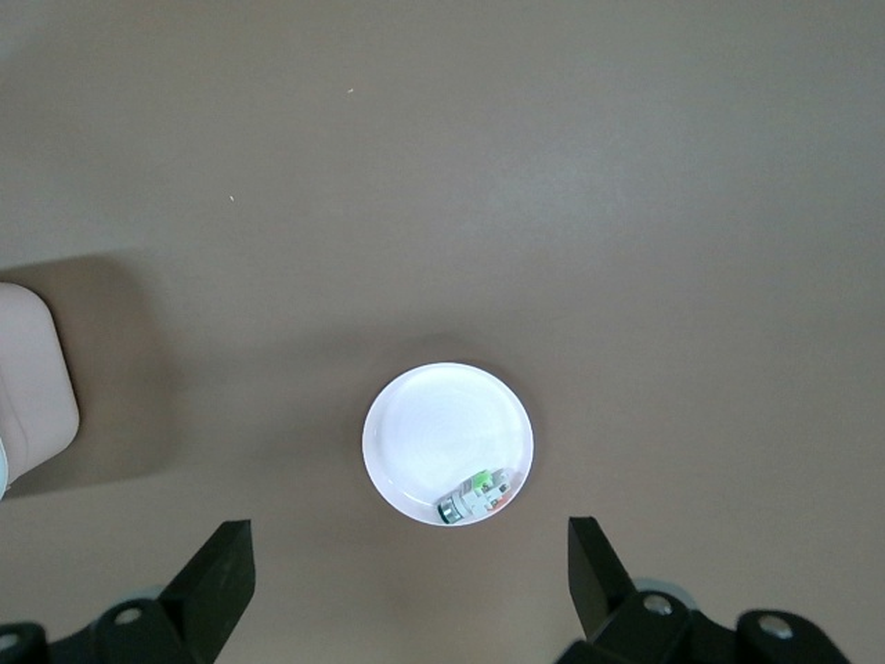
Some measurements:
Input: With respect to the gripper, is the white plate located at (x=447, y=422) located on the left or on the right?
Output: right
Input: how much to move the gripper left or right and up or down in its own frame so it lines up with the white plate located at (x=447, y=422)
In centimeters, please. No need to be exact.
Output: right 2 and down 9
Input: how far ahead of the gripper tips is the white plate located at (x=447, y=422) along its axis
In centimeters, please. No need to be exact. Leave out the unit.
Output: 41
